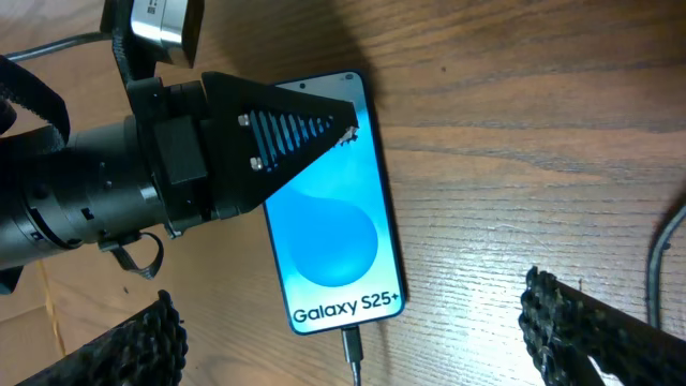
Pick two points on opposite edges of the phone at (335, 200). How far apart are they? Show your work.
Actual size ≈ 8.1 cm
Opposite edges: (266, 213), (389, 191)
Apparent size = sqrt((389 - 266)^2 + (213 - 191)^2) = 125 px
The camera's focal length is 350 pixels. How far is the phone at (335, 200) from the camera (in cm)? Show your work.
Depth = focal length * actual size / apparent size = 350 * 8.1 / 125 = 22.7 cm
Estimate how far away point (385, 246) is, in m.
0.219
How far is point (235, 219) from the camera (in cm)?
31.8
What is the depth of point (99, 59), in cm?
41.1
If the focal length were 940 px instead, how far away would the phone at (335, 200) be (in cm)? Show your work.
Depth = focal length * actual size / apparent size = 940 * 8.1 / 125 = 60.9 cm
